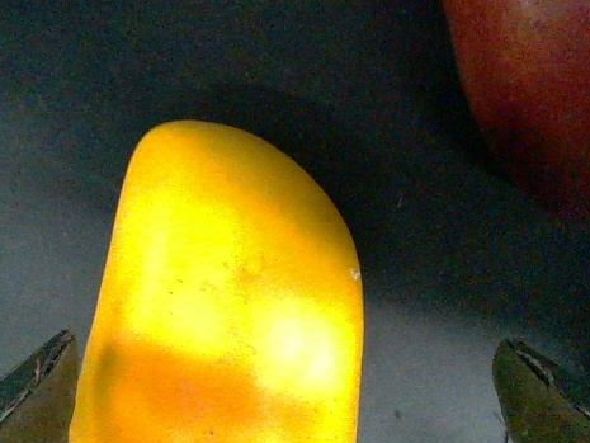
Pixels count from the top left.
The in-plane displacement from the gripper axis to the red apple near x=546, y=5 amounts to 51 millimetres right and 60 millimetres up.
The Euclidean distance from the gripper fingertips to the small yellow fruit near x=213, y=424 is 19 millimetres.
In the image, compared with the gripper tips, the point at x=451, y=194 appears higher.
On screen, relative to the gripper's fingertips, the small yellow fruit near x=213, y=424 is lower.
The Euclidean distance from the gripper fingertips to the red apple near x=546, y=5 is 85 millimetres.
